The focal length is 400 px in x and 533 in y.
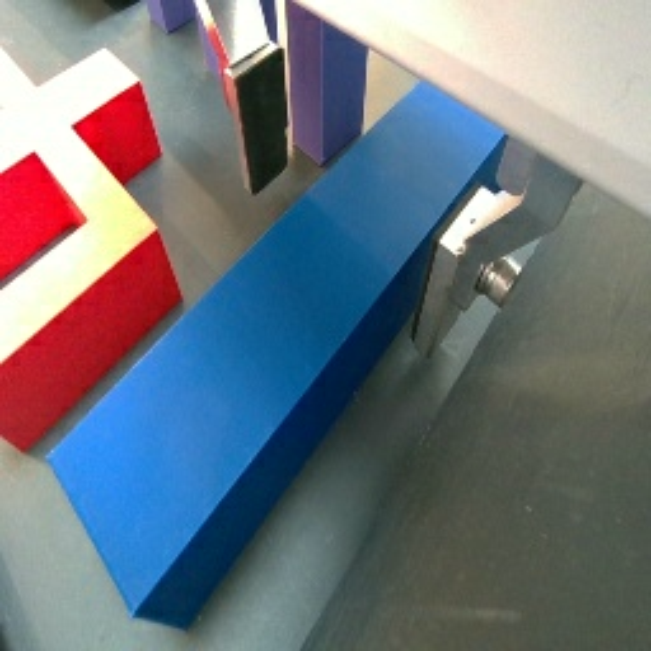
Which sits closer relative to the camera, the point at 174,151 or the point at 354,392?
the point at 354,392

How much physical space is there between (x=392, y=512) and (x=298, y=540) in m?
0.030

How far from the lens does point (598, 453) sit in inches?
3.22

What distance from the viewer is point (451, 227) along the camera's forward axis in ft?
0.369

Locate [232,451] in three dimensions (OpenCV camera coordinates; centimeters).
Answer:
(-2.0, 2.2, 9.3)

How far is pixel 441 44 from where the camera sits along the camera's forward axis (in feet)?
0.210

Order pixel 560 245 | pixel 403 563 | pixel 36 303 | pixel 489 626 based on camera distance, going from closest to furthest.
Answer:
pixel 489 626
pixel 403 563
pixel 36 303
pixel 560 245

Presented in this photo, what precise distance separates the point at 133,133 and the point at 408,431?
0.504 ft

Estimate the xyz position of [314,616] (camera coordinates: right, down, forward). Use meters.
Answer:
(-0.001, 0.061, 0.110)

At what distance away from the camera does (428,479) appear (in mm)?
108

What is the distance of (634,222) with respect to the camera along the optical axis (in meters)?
0.124

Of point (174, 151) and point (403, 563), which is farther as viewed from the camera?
point (174, 151)

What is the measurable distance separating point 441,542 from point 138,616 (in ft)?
0.221

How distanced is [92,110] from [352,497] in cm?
15.3

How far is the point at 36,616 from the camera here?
0.111 metres

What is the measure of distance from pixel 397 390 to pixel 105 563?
94 millimetres

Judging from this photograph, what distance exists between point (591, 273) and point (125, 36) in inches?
10.50

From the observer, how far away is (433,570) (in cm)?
8.9

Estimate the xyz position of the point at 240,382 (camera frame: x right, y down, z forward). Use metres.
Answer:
(-0.020, 0.011, 0.100)

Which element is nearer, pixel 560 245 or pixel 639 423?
pixel 639 423

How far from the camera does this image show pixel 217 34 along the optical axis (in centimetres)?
14.7

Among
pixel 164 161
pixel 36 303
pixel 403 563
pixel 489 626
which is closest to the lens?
pixel 489 626

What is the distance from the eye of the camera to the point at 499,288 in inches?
4.61
